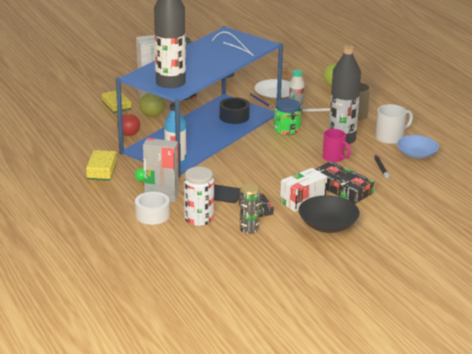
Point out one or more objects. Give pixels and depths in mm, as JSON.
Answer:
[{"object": "can", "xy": [249, 209], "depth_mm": 2889}, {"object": "jar", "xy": [198, 196], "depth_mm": 2913}]

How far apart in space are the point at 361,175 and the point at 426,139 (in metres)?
0.35

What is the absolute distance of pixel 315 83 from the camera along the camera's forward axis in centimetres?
376.6

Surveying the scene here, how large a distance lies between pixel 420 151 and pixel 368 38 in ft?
2.94

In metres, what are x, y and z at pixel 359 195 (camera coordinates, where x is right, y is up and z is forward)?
(0.352, -0.054, 3.078)

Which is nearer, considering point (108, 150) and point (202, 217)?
point (202, 217)

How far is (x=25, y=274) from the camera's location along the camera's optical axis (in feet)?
9.05

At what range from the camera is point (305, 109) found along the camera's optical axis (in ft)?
11.72

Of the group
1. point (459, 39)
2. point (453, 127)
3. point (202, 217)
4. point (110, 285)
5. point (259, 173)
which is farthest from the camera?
point (459, 39)

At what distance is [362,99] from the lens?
349.2 cm

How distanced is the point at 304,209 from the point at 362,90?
0.70 m

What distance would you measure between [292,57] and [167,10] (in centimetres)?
102.5

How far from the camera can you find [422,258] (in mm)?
2848

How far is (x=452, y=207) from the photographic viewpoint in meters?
3.07

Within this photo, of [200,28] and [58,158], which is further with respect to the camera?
[200,28]

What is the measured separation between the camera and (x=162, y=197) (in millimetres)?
3014

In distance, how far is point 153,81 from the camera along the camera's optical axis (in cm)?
317.2

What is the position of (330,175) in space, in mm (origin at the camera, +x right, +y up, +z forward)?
(275, 5, 3136)
